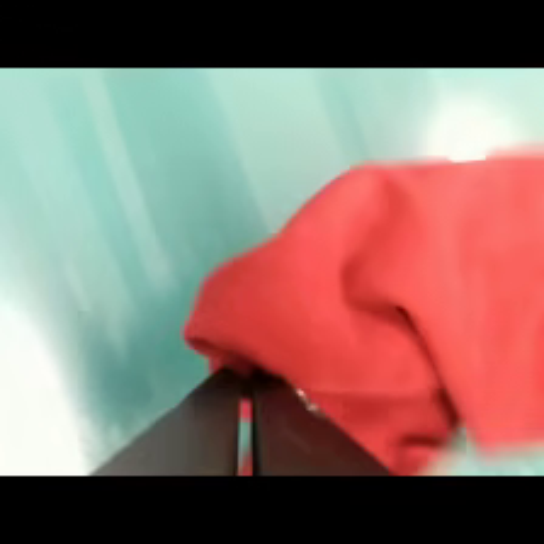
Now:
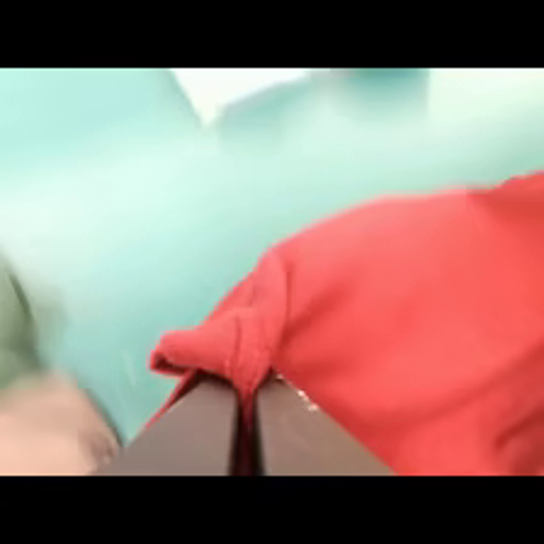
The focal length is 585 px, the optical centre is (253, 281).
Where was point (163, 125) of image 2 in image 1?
out of view
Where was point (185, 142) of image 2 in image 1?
out of view
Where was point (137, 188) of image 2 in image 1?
out of view
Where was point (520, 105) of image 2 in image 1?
out of view
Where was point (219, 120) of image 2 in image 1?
out of view
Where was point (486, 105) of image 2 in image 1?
out of view
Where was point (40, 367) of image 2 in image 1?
out of view
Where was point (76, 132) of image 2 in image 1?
out of view
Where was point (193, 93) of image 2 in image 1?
out of view
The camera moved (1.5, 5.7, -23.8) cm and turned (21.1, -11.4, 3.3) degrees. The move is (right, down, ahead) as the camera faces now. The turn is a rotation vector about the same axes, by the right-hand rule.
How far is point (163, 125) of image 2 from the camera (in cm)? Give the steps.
Same point in image 1: out of view, so can't triangulate
Estimated depth ~ 71.7 cm
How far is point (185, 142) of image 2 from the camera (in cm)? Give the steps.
Same point in image 1: out of view, so can't triangulate
Estimated depth ~ 70.5 cm
